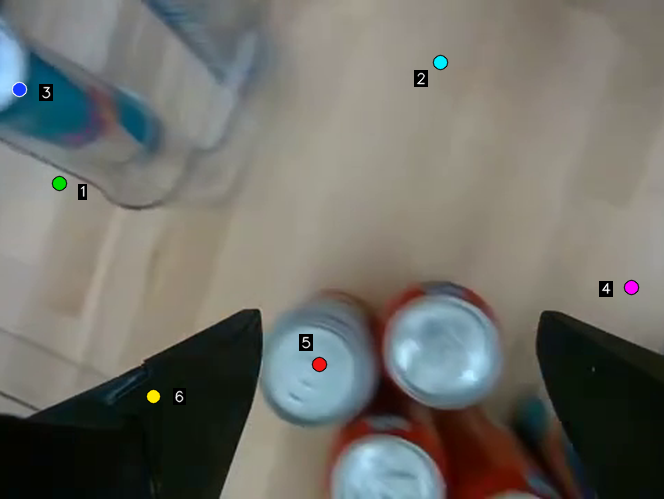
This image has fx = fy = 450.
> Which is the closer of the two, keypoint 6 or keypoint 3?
keypoint 6
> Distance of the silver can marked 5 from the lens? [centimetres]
approx. 22.4 centimeters
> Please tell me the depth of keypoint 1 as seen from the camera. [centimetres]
approx. 36.7 centimeters
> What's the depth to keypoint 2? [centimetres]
approx. 34.4 centimeters
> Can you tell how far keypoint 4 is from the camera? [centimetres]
approx. 32.6 centimeters
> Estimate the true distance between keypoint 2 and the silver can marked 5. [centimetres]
approx. 25.0 centimeters
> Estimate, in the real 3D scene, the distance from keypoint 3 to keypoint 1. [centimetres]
approx. 15.2 centimeters
